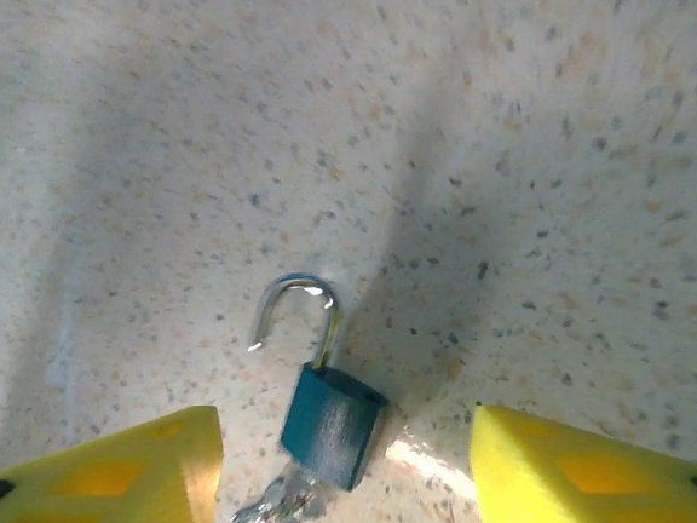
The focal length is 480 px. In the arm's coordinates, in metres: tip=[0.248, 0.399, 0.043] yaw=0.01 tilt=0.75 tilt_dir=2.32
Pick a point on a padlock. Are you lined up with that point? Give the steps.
Padlock: at (333, 426)
Spot straight below the gripper: (410, 400)
Offset right in the image ≈ -0.016 m
Offset up in the image ≈ -0.006 m
Image right, in the arm's axes = (cos(yaw), sin(yaw)) = (cos(0.01), sin(0.01)) = (1.000, 0.010)
Image up, in the arm's axes = (-sin(yaw), cos(yaw)) = (-0.010, 1.000)
Move = offset right * image right + offset up * image up = -0.016 * (1.000, 0.010) + (-0.006) * (-0.010, 1.000) = (-0.016, -0.006) m
New position = tip + move = (0.248, 0.399) + (-0.016, -0.006) = (0.232, 0.393) m
Distance to move = sqrt((-0.016)^2 + (-0.006)^2) = 0.017 m
Lined up (within 0.02 m)? 0.017 < 0.02, so yes
